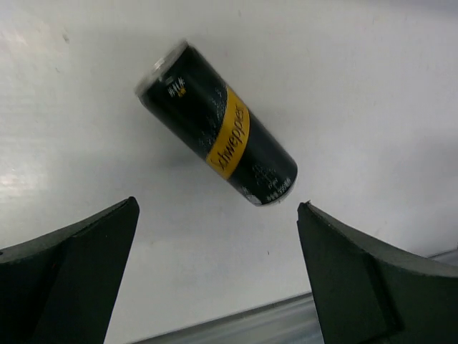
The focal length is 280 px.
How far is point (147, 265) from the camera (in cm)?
26.9
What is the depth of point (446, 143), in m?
0.412
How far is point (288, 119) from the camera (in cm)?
28.9
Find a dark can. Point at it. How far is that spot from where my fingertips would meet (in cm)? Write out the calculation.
Where the fingertips would meet: pixel (216, 207), depth ≈ 14.9 cm
Dark can: pixel (183, 91), depth ≈ 18.4 cm
Ahead = object depth - fingertip depth = 18.4 - 14.9 = 3.5 cm
Right of the fingertips ≈ -2.3 cm
Down from the fingertips ≈ -7.2 cm
Distance = sqrt(ahead^2 + right^2 + down^2) = sqrt(3.5^2 + (-2.3)^2 + (-7.2)^2) = 8.3 cm
